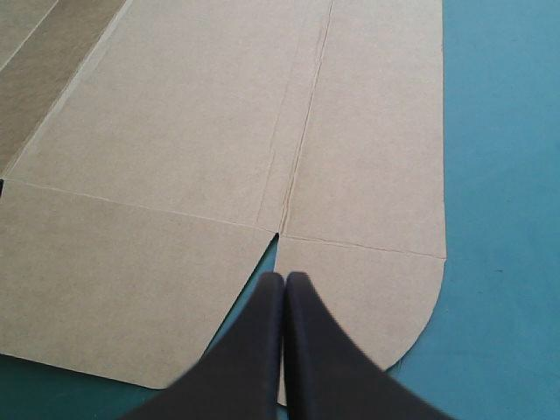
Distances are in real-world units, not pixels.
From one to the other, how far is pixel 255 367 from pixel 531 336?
0.696ft

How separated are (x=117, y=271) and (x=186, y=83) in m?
0.165

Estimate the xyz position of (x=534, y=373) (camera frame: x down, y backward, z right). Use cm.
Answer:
(9.2, -21.9, 12.8)

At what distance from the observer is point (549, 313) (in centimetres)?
23.5

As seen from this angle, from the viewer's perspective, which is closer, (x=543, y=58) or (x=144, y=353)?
(x=144, y=353)

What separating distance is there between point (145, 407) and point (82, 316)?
209 mm

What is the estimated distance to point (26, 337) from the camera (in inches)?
9.40

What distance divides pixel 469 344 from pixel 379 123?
0.160 metres

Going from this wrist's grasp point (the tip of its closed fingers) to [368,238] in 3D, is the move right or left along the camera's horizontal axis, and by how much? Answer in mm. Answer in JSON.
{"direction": "right", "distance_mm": 54}

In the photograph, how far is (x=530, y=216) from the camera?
0.269 m

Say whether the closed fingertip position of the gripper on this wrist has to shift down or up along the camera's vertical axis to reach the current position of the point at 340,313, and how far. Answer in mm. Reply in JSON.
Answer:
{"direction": "down", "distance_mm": 37}

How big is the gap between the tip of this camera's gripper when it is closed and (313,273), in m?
0.134

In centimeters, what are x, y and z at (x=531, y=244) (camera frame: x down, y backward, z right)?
(3.3, -25.9, 15.0)

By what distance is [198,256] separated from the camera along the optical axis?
0.262 m

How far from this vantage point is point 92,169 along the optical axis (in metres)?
0.302

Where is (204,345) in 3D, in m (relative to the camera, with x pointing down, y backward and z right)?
(0.083, -0.232, -0.040)

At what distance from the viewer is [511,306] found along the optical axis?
0.783 ft

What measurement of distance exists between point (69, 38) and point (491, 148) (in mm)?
360

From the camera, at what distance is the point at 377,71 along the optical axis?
0.351 m

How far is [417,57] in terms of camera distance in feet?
1.176

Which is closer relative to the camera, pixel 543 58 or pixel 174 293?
pixel 174 293

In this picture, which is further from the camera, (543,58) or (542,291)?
(543,58)

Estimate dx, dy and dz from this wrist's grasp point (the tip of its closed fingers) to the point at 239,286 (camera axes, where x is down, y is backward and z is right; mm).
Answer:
(24, -128, -24)

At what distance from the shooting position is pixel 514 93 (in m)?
0.330

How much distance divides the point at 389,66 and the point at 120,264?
0.830ft
